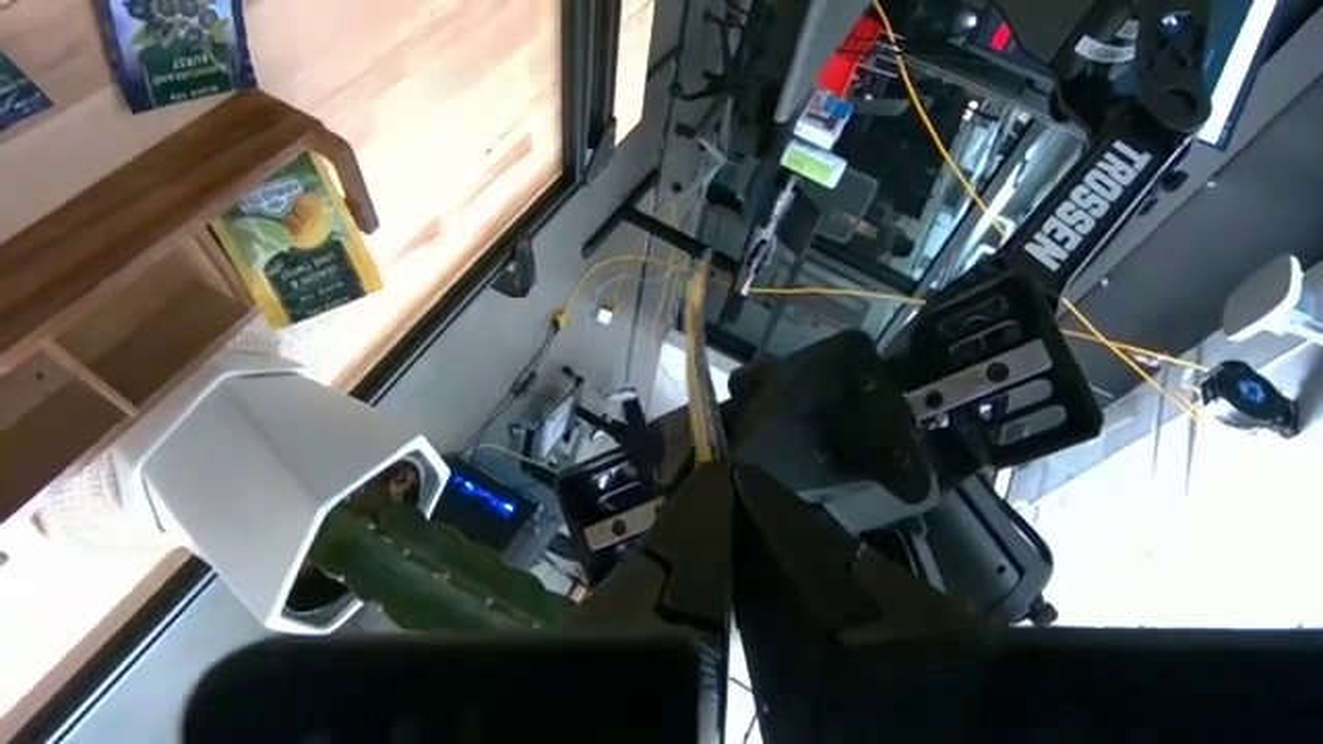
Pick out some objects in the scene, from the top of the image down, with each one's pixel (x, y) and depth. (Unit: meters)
green yellow tea packet: [160, 52], 0.301 m
green yellow tea packet: [294, 240], 0.367 m
white hexagonal pot: [244, 461], 0.364 m
black device with display: [482, 507], 2.998 m
green cactus: [422, 573], 0.378 m

